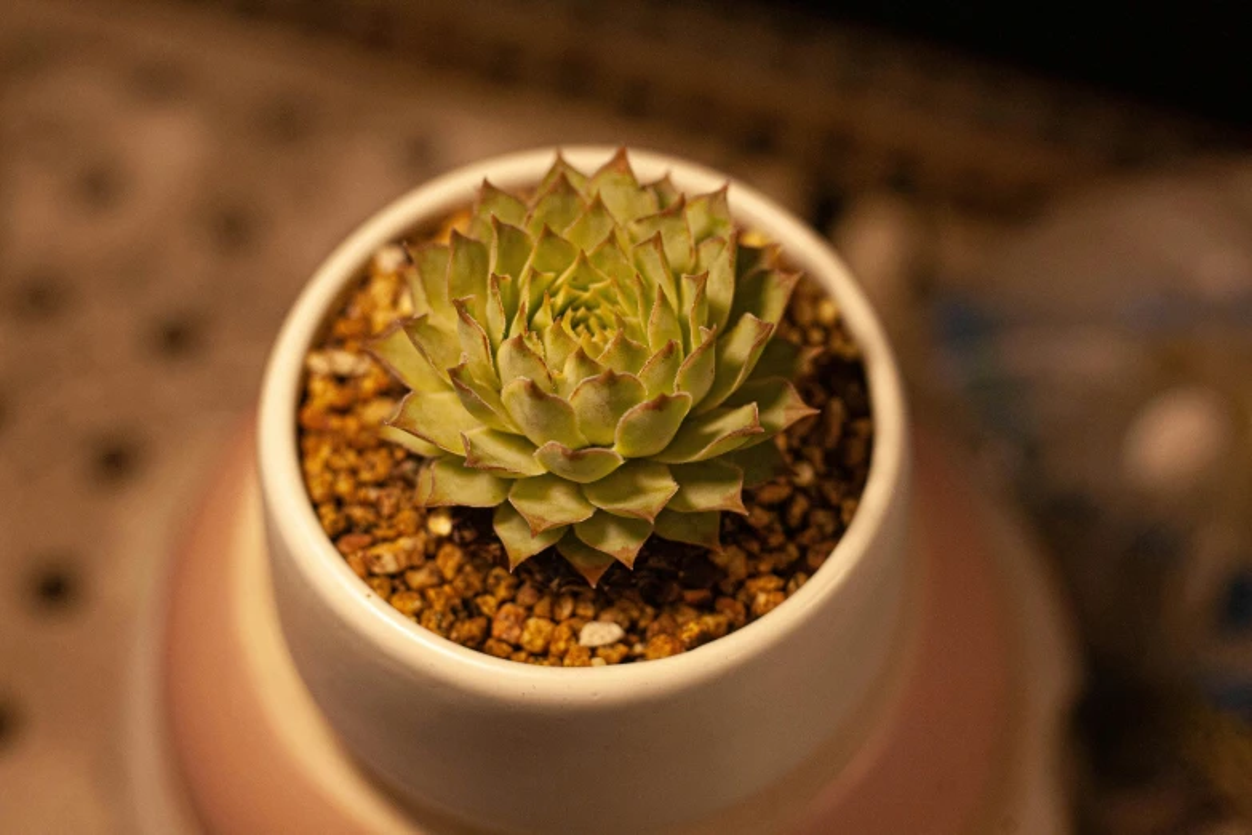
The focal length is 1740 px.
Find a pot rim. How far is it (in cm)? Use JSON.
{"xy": [517, 674], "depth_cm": 22.7}
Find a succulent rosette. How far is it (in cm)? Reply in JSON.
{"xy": [594, 367], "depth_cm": 22.8}
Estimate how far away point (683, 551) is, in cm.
24.9
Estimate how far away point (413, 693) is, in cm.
23.2
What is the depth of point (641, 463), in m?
0.24
